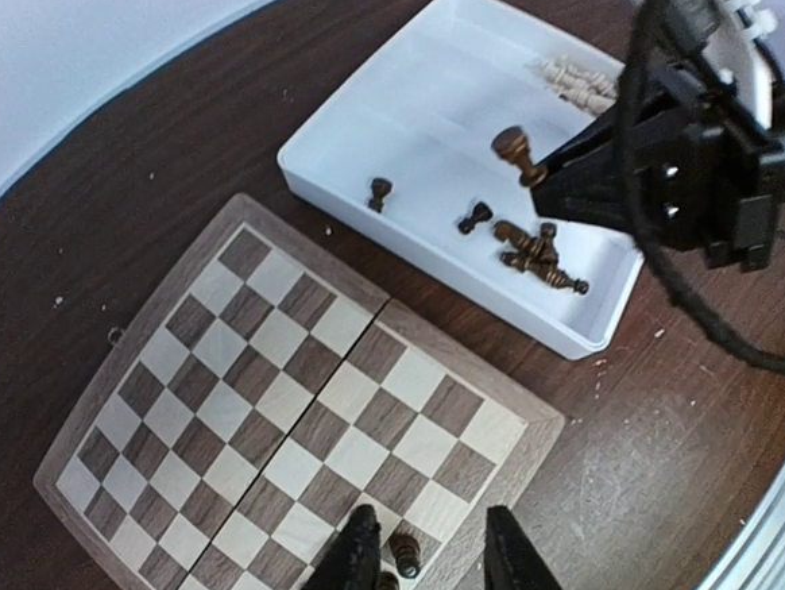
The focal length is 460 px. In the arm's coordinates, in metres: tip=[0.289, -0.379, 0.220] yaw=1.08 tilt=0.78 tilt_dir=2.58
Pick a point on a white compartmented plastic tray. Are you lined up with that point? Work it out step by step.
White compartmented plastic tray: pixel (414, 120)
Where the gripper would land if lowered straight down: (414, 477)
Offset right in the picture ≈ -0.003 m
Offset up in the picture ≈ 0.282 m
Picture right, in the arm's axes = (cos(yaw), sin(yaw)) = (cos(1.08), sin(1.08)) = (0.471, 0.882)
Picture up, in the arm's axes = (-sin(yaw), cos(yaw)) = (-0.882, 0.471)
Move = offset right · picture right + offset up · picture up = -0.003 · (0.471, 0.882) + 0.282 · (-0.882, 0.471) = (-0.250, 0.130) m
Goal = tip + move = (0.289, -0.379) + (-0.250, 0.130) = (0.039, -0.249) m
Distance to move = √((-0.250)² + 0.130²) = 0.282 m
Lined up (within 0.02 m)? 0.282 ≥ 0.02, so no
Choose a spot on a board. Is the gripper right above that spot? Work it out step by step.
Board: pixel (274, 397)
Where the gripper would land if lowered straight down: (414, 477)
Offset right in the picture ≈ -0.090 m
Offset up in the picture ≈ 0.047 m
Picture right, in the arm's axes = (cos(yaw), sin(yaw)) = (cos(1.08), sin(1.08)) = (0.471, 0.882)
Picture up, in the arm's axes = (-sin(yaw), cos(yaw)) = (-0.882, 0.471)
Move = offset right · picture right + offset up · picture up = -0.090 · (0.471, 0.882) + 0.047 · (-0.882, 0.471) = (-0.084, -0.057) m
Goal = tip + move = (0.289, -0.379) + (-0.084, -0.057) = (0.205, -0.436) m
Distance to move = √((-0.084)² + (-0.057)²) = 0.102 m
Lined up (within 0.02 m)? 0.102 ≥ 0.02, so no
